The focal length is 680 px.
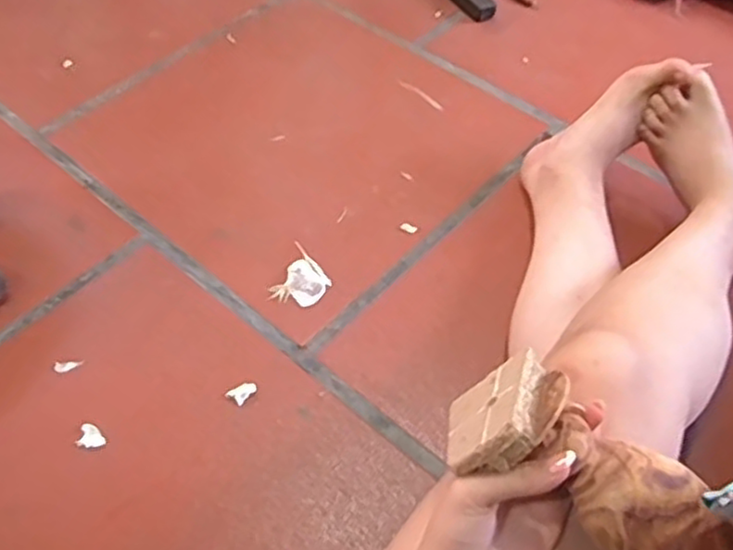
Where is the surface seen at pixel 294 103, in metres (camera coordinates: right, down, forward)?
(-0.107, -0.247, 0.988)

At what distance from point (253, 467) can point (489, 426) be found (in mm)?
329

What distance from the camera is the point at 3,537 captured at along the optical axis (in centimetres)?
59.6

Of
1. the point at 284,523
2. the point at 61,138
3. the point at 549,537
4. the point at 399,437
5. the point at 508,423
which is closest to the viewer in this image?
the point at 508,423

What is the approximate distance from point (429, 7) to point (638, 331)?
80.1 centimetres

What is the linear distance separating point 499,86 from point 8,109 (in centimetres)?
72.2

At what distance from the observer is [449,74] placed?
1.046 meters

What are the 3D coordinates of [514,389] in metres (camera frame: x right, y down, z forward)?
(0.085, 0.067, 0.394)

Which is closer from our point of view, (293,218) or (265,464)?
(265,464)

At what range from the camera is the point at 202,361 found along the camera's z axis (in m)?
0.720

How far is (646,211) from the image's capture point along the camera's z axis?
0.886 m

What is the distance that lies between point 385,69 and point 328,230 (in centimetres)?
34.8

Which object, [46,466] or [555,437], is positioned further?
[46,466]

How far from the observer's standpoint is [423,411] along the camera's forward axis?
0.704 metres

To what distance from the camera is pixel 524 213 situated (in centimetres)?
84.4

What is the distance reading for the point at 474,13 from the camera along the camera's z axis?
1124 millimetres

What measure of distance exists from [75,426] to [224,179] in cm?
35.9

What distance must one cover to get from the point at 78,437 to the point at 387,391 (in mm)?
315

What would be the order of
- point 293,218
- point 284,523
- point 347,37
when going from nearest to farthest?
point 284,523, point 293,218, point 347,37

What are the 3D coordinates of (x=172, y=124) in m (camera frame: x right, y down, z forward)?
(-0.266, -0.204, 0.922)

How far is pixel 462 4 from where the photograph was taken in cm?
114.5

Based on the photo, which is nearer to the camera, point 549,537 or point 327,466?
point 549,537

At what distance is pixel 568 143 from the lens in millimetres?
829
